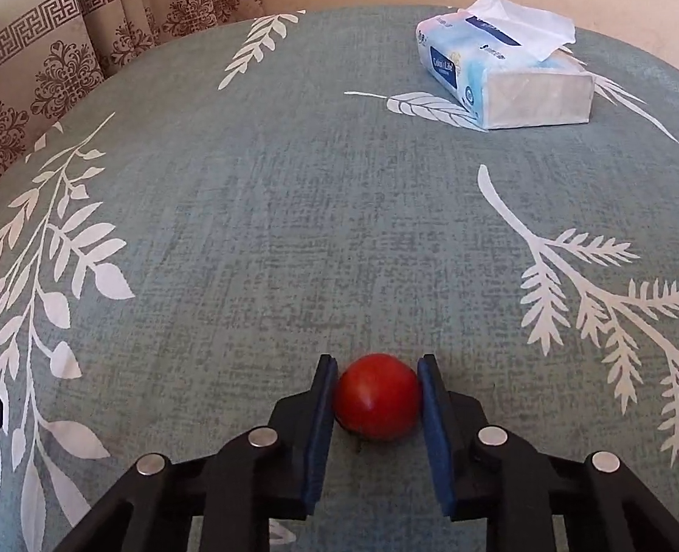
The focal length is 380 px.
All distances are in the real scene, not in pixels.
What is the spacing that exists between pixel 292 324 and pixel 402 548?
92 millimetres

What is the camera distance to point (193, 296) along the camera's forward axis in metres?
0.161

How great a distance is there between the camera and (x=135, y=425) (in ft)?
0.413

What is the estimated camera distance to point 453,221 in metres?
0.166

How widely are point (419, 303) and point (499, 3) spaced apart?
0.834 feet

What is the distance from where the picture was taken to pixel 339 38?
31.9cm

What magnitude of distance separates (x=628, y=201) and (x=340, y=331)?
0.173 meters

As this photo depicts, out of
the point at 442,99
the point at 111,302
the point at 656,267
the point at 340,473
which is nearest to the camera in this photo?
the point at 340,473

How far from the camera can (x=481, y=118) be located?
0.205 meters

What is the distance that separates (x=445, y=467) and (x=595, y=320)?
0.098 meters

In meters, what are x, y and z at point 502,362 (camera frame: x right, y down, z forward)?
(0.058, 0.031, 0.123)

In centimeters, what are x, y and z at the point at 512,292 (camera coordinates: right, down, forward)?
(7.0, 0.7, 14.0)

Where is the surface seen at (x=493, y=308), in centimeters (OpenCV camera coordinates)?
(6.0, 1.3, 13.7)

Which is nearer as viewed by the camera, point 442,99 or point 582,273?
point 582,273

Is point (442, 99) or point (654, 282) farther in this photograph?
point (442, 99)

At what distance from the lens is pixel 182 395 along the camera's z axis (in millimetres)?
132

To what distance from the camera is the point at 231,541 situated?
5.1 cm

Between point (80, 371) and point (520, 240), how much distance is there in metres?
0.216

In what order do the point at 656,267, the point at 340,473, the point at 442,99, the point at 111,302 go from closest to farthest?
the point at 340,473 → the point at 656,267 → the point at 111,302 → the point at 442,99

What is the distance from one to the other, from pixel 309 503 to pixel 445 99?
255 mm

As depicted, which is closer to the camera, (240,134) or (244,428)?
(244,428)

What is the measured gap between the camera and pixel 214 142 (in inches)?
9.41

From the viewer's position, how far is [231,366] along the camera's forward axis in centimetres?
13.8
